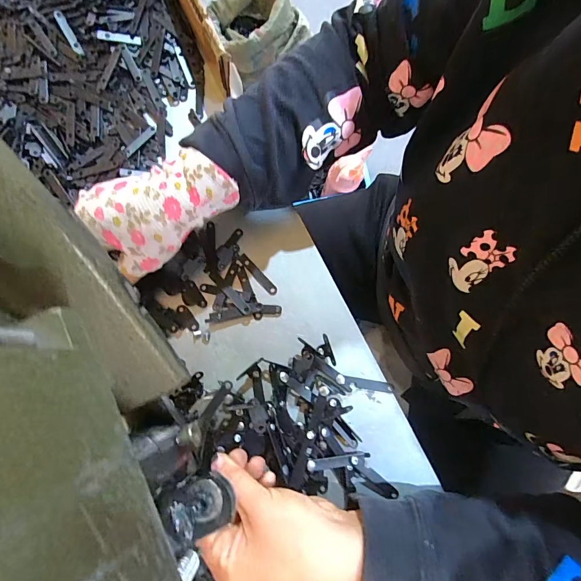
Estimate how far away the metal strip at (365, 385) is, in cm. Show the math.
Edges: (338, 378), (392, 386)
True span ≈ 4.8 cm
Span in the image = √((392 − 338)² + (386 − 378)²) = 55 px
Focal length ≈ 360 px
Depth = focal length × true span ÷ span in the image = 360 × 4.8 ÷ 55 = 31.4 cm
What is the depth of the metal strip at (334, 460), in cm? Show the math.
Edges: (306, 467), (369, 456)
True span ≈ 5.4 cm
Span in the image = √((369 − 306)² + (467 − 456)²) = 64 px
Depth = focal length × true span ÷ span in the image = 360 × 5.4 ÷ 64 = 30.4 cm
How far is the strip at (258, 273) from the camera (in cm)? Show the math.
Edges: (239, 255), (275, 294)
True span ≈ 5.1 cm
Span in the image = √((275 − 239)² + (294 − 255)²) = 53 px
Depth = focal length × true span ÷ span in the image = 360 × 5.1 ÷ 53 = 34.6 cm
